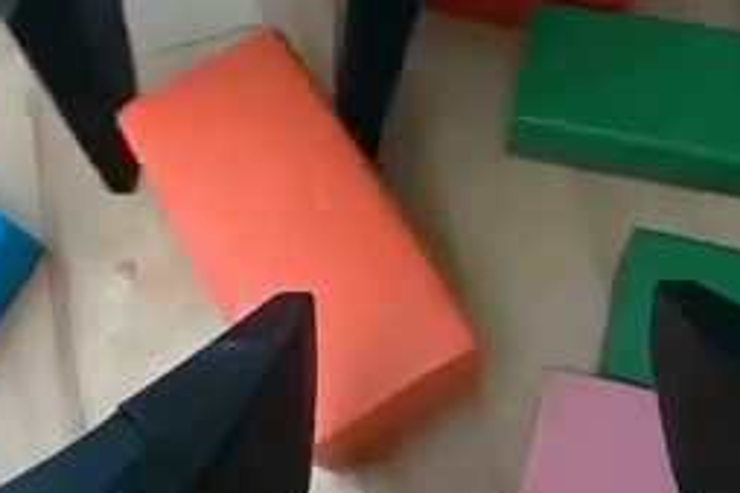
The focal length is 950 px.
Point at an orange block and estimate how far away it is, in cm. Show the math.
Pixel: (257, 173)
Edges: (217, 301), (385, 196)
Span in the image = √((385 − 217)² + (301 − 196)²) = 198 px
Physical span ≈ 2.8 cm
Distance from the camera = focal length × physical span / span in the image = 950 × 2.8 / 198 = 13.4 cm
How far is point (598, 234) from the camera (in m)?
0.16
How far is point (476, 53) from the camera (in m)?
0.17
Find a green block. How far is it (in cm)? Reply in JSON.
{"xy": [654, 100], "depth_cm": 15.0}
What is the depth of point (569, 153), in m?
0.16
